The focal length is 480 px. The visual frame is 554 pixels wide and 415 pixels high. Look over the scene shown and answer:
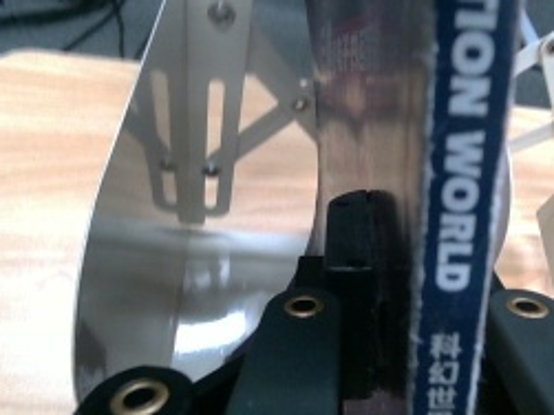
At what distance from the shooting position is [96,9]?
54.16 inches

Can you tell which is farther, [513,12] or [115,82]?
[115,82]

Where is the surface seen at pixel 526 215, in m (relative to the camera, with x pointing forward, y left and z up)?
(0.339, -0.188, -0.006)

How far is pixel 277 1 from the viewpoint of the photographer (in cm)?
155.4

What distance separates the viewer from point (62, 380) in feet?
0.801

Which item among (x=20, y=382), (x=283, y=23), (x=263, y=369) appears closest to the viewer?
(x=263, y=369)

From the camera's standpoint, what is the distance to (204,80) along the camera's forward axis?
0.672 ft

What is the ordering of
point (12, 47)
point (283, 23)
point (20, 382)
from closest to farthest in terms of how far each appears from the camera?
point (20, 382), point (12, 47), point (283, 23)

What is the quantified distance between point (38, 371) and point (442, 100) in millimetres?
256

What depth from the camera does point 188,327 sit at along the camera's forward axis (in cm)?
26.3

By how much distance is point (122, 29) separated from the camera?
1354 mm

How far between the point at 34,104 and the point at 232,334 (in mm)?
205

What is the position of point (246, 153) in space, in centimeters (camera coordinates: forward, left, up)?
(24.8, 1.5, 2.8)

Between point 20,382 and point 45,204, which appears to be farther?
point 45,204

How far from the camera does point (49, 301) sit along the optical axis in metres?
0.265

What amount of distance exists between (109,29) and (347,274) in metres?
1.427

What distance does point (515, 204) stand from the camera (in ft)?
1.128

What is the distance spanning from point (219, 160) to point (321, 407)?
7.87 inches

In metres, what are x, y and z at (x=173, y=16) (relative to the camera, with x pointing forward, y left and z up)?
(0.167, 0.034, 0.065)

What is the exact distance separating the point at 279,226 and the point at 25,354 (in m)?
0.148

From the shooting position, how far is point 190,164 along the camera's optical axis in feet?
0.804

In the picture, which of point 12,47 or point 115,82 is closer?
point 115,82

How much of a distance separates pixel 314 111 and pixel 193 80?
0.057m
